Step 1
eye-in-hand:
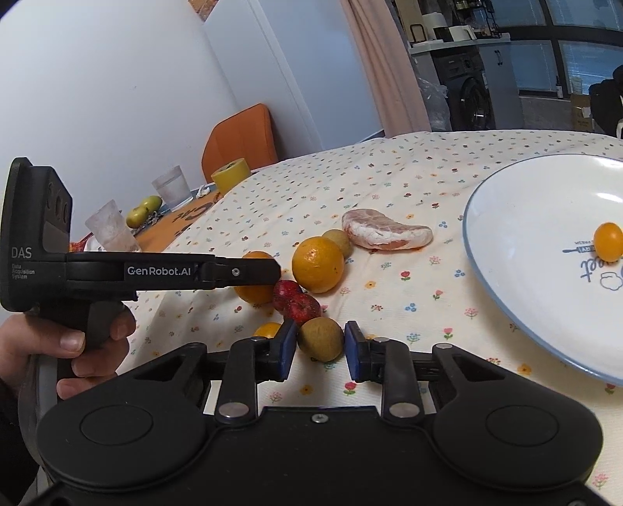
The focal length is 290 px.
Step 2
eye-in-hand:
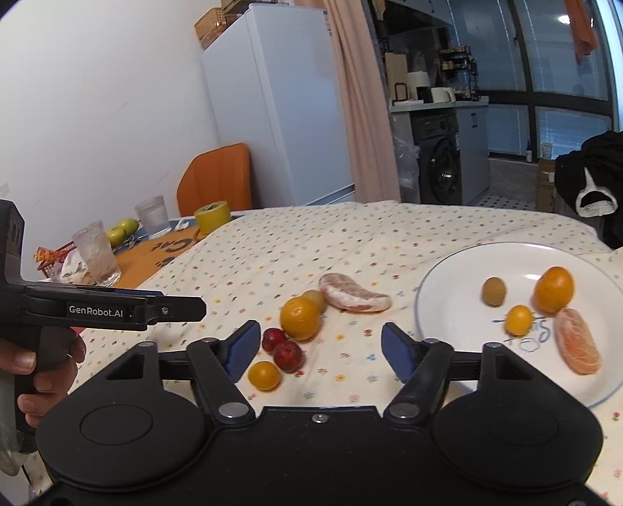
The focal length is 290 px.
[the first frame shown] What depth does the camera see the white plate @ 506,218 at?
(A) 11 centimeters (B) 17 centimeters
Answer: (B) 17 centimeters
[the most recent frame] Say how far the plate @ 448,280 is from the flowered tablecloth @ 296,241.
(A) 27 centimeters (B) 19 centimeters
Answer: (A) 27 centimeters
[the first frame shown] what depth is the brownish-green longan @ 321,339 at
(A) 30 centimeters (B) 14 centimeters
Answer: (B) 14 centimeters
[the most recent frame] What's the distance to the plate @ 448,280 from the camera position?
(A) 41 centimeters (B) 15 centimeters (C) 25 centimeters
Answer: (C) 25 centimeters
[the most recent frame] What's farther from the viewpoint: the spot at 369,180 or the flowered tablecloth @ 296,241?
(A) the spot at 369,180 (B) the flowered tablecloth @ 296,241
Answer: (A) the spot at 369,180
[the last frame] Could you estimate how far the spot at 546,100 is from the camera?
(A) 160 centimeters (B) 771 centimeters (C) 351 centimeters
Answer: (A) 160 centimeters
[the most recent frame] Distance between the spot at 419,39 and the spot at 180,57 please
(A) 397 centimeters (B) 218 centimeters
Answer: (B) 218 centimeters
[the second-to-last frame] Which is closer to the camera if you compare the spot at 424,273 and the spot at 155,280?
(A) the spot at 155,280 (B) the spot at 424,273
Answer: (A) the spot at 155,280
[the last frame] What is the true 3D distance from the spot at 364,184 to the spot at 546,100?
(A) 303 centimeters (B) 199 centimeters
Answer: (B) 199 centimeters
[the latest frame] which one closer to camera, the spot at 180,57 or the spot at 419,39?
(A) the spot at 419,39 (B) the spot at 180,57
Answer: (B) the spot at 180,57
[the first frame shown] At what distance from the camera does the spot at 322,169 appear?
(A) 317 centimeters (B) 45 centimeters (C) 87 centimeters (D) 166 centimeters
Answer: (B) 45 centimeters
